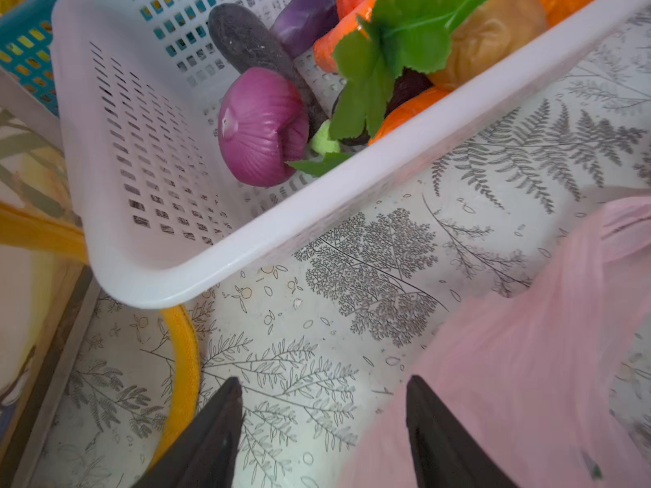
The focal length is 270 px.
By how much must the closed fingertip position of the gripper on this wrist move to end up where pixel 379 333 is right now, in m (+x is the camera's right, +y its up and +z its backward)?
(0.037, -0.007, -0.087)

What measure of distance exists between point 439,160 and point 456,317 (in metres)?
0.11

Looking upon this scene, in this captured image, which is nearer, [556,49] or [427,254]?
[556,49]

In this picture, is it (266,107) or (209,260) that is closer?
(209,260)

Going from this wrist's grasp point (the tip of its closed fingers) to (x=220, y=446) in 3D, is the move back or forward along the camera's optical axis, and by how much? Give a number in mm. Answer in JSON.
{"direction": "back", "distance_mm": 18}

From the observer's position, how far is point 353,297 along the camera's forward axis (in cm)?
19.3

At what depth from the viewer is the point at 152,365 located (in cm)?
20.5

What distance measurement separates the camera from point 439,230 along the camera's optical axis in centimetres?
19.5

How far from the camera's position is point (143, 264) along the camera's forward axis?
10.9 cm

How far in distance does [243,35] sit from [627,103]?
0.964ft

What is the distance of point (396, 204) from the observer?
0.21 m

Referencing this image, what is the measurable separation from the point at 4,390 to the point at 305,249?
0.18m

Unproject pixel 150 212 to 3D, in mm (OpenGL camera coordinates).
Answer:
(-87, 15, -136)

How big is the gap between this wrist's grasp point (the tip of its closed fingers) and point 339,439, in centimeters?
9.6

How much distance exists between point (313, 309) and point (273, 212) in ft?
0.35

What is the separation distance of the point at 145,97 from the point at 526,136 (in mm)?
281

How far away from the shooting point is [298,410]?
0.581ft

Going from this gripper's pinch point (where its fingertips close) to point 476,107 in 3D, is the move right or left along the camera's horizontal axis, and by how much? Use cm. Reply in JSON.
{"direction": "right", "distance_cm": 5.7}

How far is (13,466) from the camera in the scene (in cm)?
19.9

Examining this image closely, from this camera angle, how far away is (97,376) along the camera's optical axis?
0.692 feet

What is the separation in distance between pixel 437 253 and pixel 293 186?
123 mm

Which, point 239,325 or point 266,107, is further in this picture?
point 239,325

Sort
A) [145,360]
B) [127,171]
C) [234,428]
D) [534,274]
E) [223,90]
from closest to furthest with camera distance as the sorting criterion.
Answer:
[234,428], [127,171], [534,274], [145,360], [223,90]

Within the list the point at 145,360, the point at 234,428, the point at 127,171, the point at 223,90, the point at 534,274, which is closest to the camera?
the point at 234,428

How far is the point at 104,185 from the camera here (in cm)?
12.2

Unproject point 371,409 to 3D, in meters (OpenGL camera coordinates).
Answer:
(0.028, -0.094, -0.170)

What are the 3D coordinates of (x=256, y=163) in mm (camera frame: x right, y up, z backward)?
(-47, 52, -187)
